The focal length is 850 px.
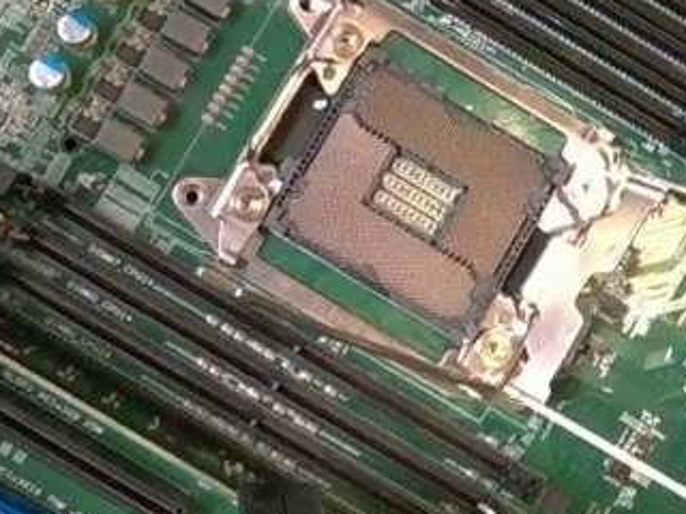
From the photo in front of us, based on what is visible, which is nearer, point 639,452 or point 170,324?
point 170,324

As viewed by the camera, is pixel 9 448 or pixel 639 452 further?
pixel 639 452

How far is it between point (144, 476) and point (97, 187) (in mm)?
70

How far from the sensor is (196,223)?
0.20 meters

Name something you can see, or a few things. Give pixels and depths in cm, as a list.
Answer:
- open CPU socket [423,187]: 21.5 cm

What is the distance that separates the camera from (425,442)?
0.22 m

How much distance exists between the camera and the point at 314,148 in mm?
208

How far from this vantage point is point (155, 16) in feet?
0.66

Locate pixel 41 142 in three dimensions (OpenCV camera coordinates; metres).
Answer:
(-0.074, -0.028, 0.198)

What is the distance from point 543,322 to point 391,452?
0.158 feet

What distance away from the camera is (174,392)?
0.20m

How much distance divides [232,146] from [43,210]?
0.05 m

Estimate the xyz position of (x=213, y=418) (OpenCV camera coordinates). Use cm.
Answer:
(-3.2, 3.9, 20.7)

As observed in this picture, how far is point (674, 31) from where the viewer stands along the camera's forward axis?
221 millimetres

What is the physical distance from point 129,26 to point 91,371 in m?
0.09

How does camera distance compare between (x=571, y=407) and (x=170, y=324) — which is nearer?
(x=170, y=324)

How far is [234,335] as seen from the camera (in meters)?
0.21

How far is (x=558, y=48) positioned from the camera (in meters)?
0.21
